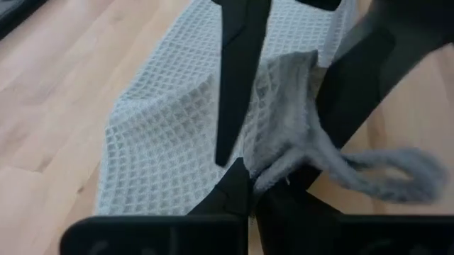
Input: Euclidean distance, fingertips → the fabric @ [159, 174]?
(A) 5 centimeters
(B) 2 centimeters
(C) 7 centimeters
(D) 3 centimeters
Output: (C) 7 centimeters
